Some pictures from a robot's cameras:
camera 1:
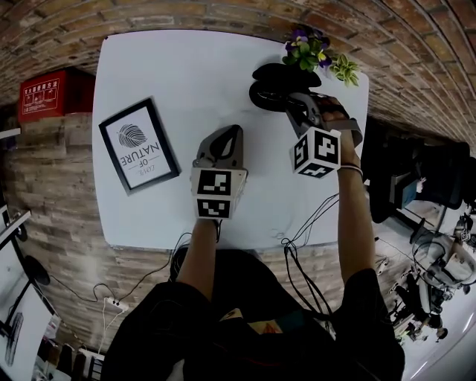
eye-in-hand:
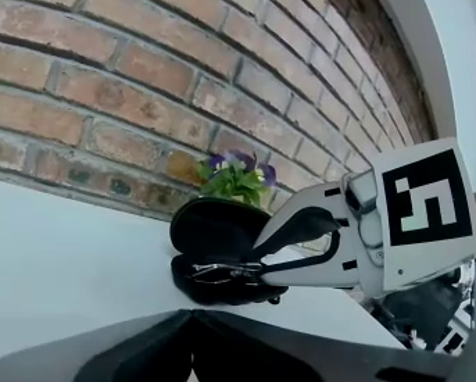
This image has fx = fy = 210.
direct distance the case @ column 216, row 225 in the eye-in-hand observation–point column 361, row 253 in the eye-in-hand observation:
16 cm
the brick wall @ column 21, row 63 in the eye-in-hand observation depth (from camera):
15 cm
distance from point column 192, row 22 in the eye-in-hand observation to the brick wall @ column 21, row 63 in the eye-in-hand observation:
24 cm
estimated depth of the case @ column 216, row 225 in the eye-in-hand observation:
25 cm
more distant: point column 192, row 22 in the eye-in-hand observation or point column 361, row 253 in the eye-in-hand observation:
point column 192, row 22 in the eye-in-hand observation
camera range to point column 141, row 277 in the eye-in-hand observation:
18 cm
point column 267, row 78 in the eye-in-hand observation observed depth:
35 cm
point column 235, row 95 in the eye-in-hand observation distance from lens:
33 cm
